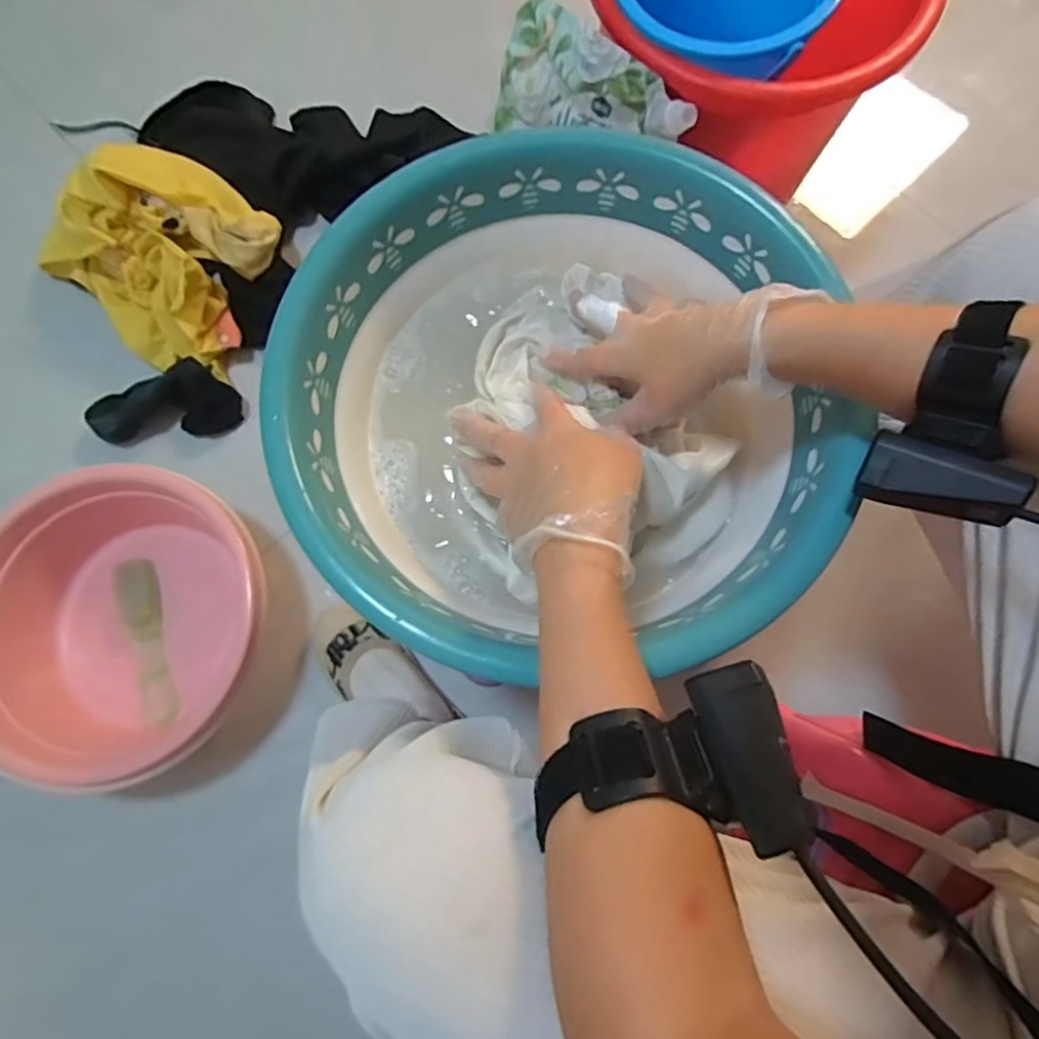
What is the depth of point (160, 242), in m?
0.704
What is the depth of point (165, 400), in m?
0.740
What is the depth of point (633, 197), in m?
0.374
